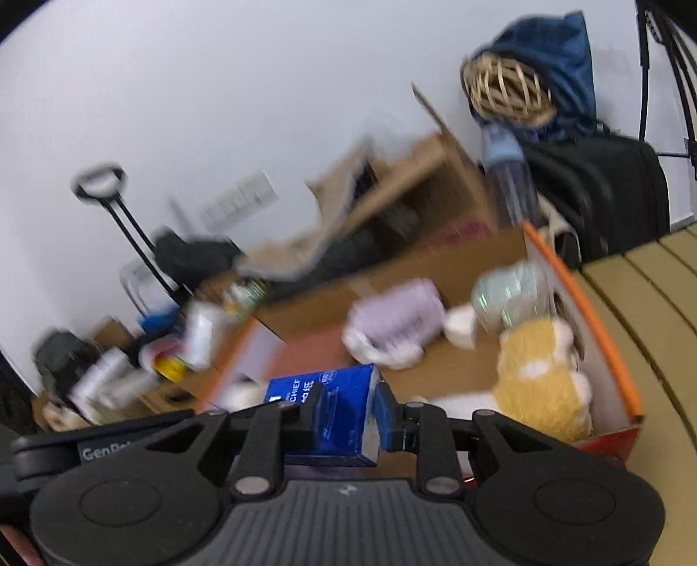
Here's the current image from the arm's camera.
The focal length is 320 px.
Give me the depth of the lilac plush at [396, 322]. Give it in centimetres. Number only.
29.5
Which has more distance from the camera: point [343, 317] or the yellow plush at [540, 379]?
point [343, 317]
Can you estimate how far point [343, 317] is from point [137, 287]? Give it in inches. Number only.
43.6
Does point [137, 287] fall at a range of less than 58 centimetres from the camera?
No.
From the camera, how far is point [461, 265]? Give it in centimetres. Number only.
30.3
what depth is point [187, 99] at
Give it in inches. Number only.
27.3
